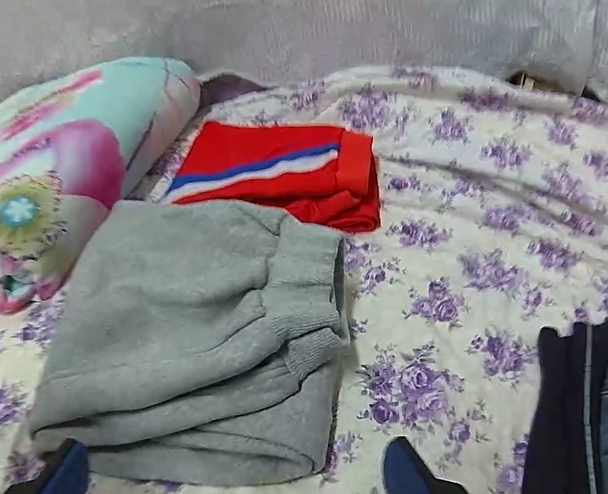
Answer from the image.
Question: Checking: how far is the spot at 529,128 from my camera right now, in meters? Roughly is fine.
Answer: approximately 0.46 meters

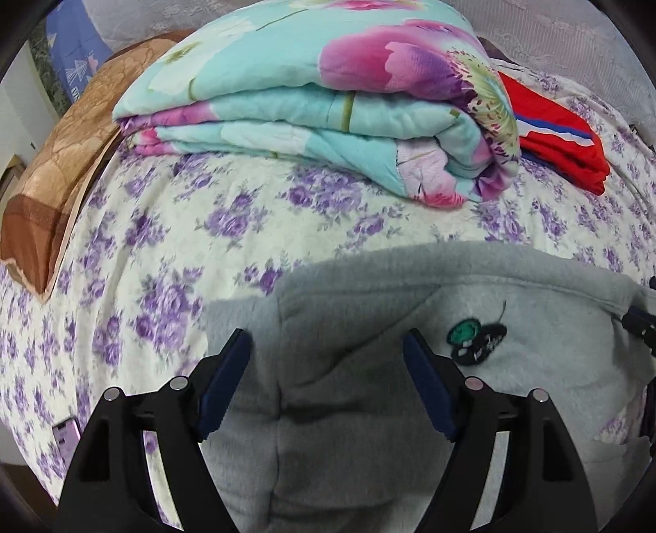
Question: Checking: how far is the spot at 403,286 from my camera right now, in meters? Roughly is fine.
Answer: approximately 0.12 meters

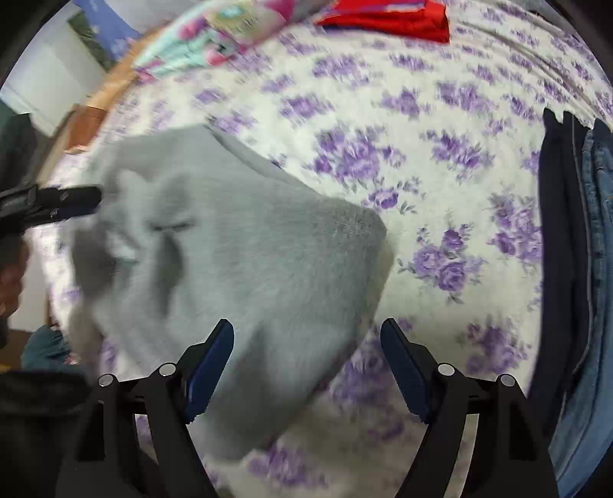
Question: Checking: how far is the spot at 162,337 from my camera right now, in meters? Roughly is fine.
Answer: approximately 0.15 meters

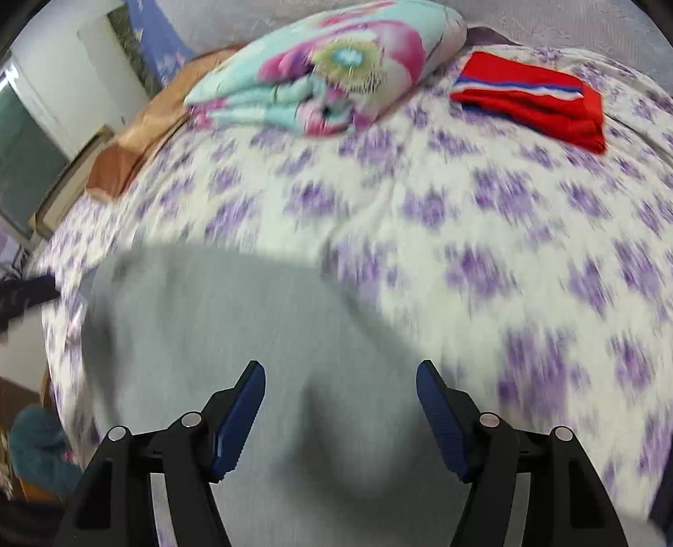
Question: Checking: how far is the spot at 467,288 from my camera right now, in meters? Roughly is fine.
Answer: approximately 0.19 meters

